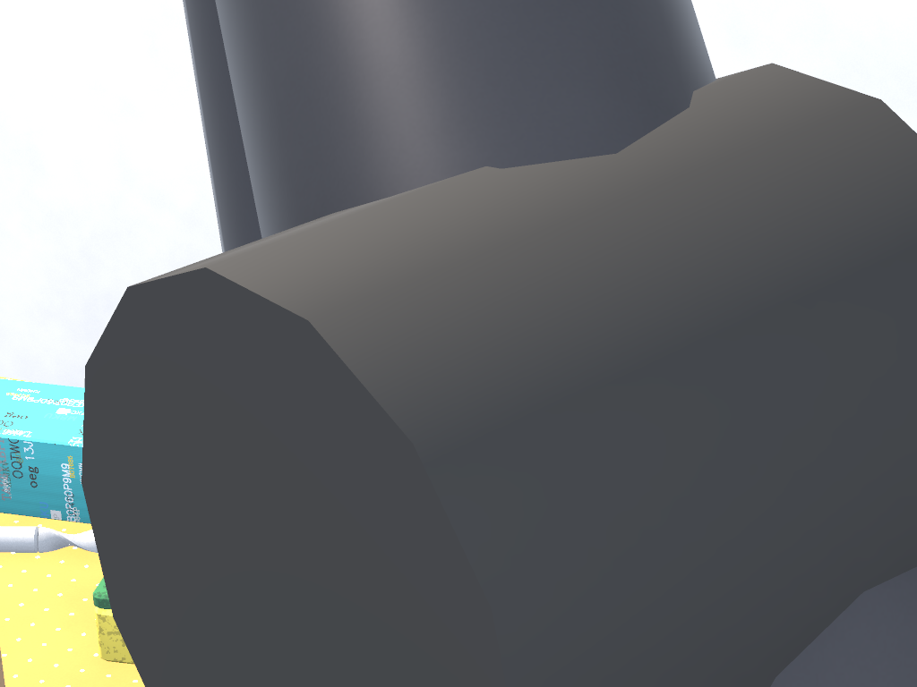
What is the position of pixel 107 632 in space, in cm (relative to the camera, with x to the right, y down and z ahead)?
(-12.9, 10.6, 93.8)

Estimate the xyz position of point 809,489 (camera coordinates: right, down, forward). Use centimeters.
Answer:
(4.9, 2.0, 35.7)

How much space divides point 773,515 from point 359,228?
7.1cm

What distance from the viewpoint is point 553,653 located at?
0.331 metres

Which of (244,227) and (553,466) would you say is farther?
(244,227)

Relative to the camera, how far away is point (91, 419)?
1.286ft

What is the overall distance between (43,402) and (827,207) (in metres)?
0.711

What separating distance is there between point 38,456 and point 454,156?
26.36 inches

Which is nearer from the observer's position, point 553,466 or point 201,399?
point 553,466

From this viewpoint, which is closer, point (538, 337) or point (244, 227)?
point (538, 337)

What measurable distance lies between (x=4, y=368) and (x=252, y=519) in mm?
1261

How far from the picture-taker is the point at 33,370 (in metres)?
1.591

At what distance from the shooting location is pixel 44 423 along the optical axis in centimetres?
103.5

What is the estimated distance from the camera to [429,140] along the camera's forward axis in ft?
1.264

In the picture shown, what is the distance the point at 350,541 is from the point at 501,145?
2.77 inches

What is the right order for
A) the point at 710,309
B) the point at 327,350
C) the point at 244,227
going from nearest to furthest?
the point at 327,350, the point at 710,309, the point at 244,227

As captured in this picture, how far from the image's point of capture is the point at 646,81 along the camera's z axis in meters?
0.396

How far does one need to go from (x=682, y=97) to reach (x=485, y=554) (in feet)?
0.339

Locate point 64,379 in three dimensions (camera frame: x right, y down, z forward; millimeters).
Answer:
(-244, 23, 1585)

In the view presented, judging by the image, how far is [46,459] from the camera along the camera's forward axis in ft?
3.366

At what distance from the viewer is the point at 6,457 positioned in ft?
3.382

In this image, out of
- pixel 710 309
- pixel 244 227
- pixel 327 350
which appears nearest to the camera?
pixel 327 350

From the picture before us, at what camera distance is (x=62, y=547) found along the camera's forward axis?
101.5cm
